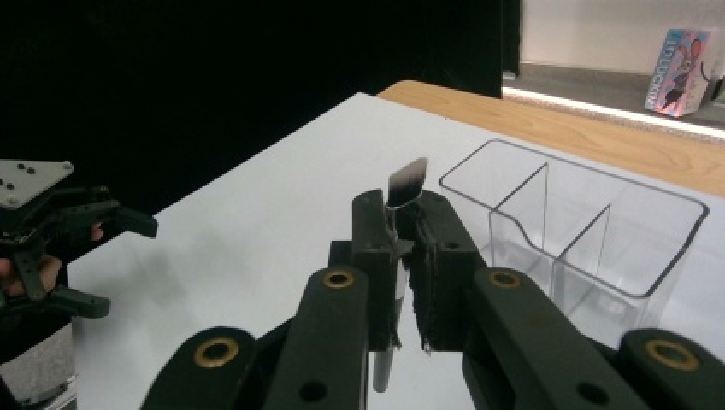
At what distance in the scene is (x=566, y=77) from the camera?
67.32 inches

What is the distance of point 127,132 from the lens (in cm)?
107.9

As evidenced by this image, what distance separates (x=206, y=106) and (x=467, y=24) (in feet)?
3.283

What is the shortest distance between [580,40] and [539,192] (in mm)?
1712

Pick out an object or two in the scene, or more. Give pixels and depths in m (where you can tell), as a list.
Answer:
- organizer [590, 224]: 0.216 m
- brush [407, 181]

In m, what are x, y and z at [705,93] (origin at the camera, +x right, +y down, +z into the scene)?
(1.241, -0.403, 1.336)

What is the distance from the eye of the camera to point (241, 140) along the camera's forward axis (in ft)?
4.213

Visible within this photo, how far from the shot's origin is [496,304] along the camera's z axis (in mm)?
62

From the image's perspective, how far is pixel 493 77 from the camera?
1.480m

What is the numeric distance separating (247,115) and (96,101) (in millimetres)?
421

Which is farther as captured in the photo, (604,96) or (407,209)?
(604,96)

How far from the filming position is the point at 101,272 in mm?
455

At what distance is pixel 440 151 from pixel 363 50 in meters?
1.120

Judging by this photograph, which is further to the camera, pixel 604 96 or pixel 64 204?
pixel 604 96

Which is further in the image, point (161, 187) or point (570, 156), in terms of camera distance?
point (161, 187)

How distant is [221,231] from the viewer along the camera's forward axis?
0.453 m

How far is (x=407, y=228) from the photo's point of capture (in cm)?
9.3

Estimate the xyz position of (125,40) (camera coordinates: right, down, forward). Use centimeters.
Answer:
(-63.8, -44.5, 99.7)
